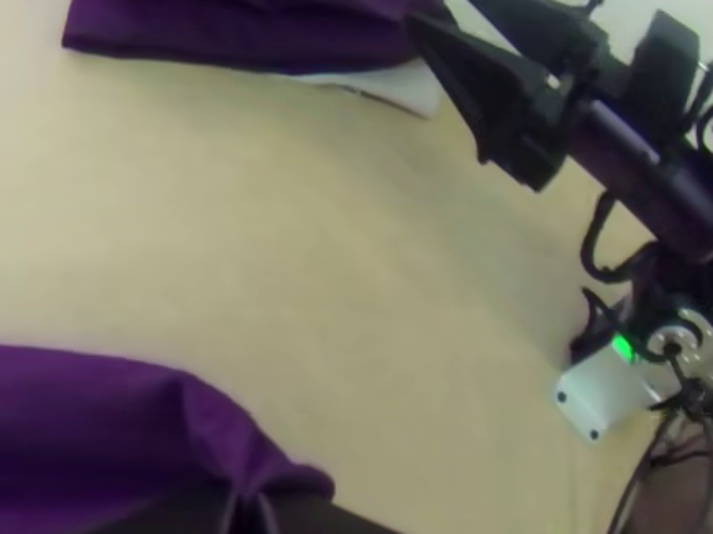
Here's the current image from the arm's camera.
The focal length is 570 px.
- Depth of the point at <543, 352> minus depth of the point at <90, 454>?
- 6.8 inches
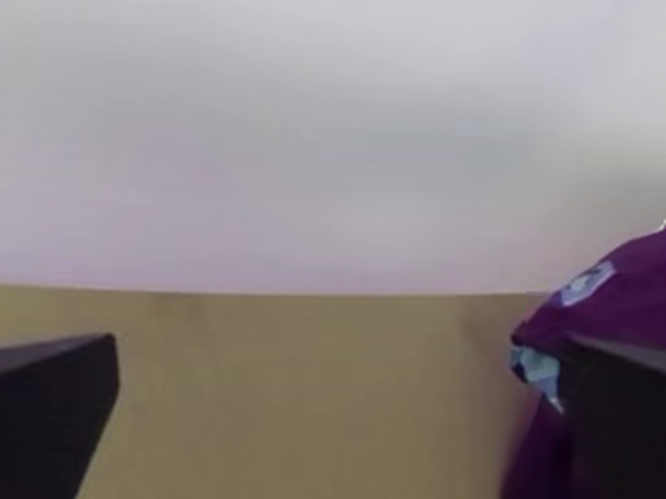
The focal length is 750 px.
- Depth of the point at <608, 57> minus depth of the point at <552, 484>?
- 3.7 inches
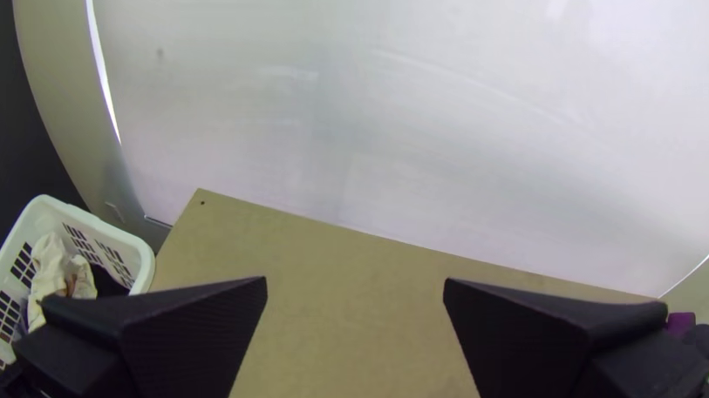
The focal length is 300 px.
- Depth of the point at <357, 252> minus depth of the point at <358, 324>?
- 2.8 inches
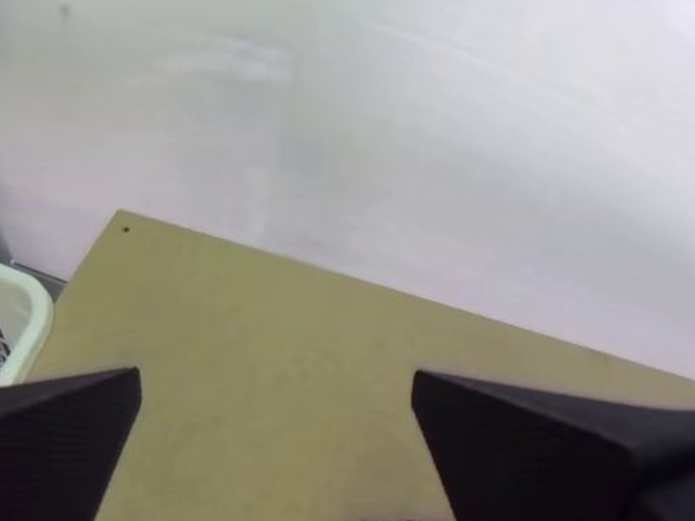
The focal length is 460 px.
- Depth of the point at <301, 190> minus depth of the point at <244, 307>?
- 5.6 inches
